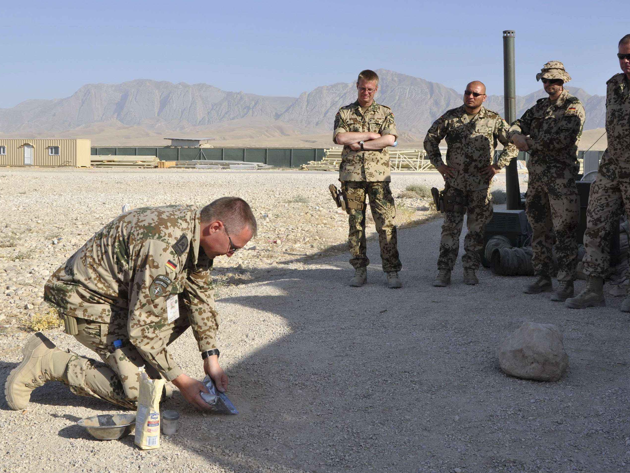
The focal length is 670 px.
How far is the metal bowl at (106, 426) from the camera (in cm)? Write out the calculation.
Opposite edges: (77, 423), (135, 421)
Real span ≈ 30.6 cm
Span in the image = √((135 - 77)² + (423 - 421)²) = 58 px
Depth = focal length · real span / span in the image = 670 · 30.6 / 58 = 353.5 cm
